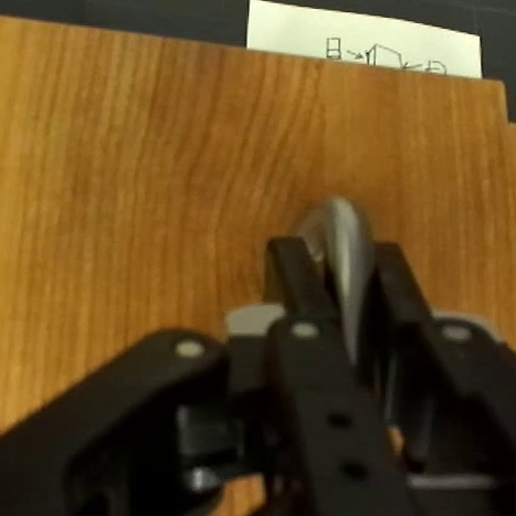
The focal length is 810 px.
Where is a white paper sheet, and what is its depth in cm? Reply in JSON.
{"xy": [286, 29], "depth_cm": 60.1}
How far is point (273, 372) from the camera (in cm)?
11.7
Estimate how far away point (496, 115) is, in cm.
23.2
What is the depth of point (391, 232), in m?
0.215
